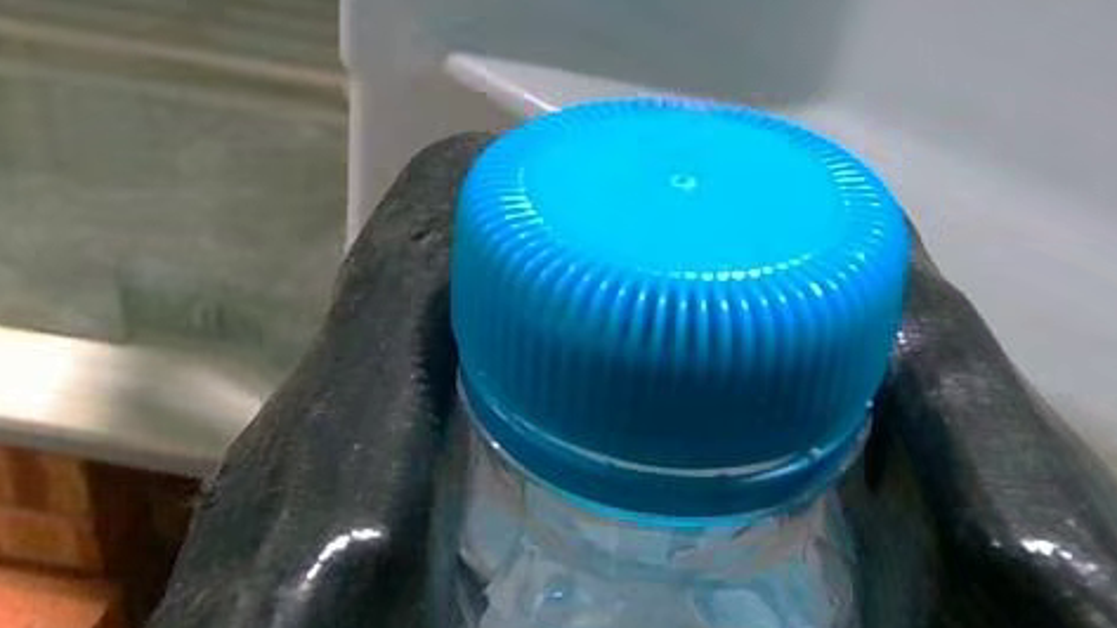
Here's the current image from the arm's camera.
how wide the blue cap at (681, 270) is?
A: 0.030 metres B: 0.120 metres C: 0.242 metres D: 0.060 metres
A

From the camera, how far is the blue cap at (681, 270)?
A: 0.058 metres B: 0.119 metres C: 0.242 metres
A

